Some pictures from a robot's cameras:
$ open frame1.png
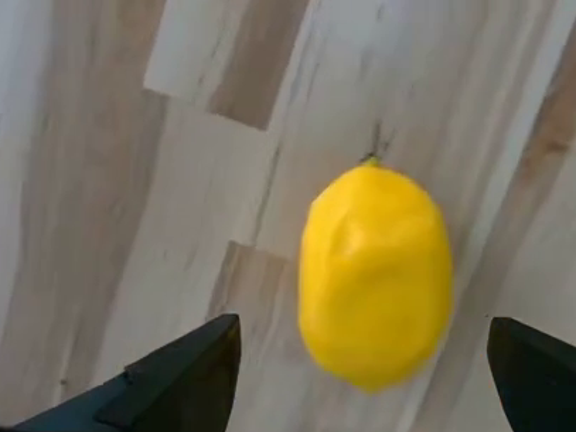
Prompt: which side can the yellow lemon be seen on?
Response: right

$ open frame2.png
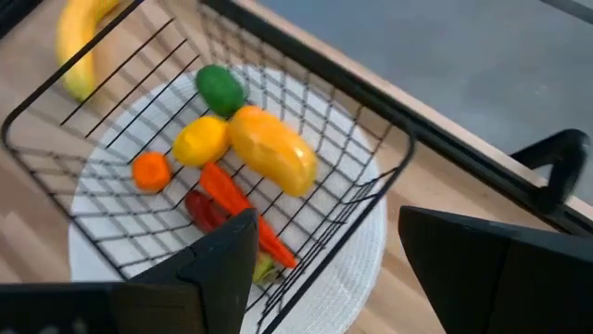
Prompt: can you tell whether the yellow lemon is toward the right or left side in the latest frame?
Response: left

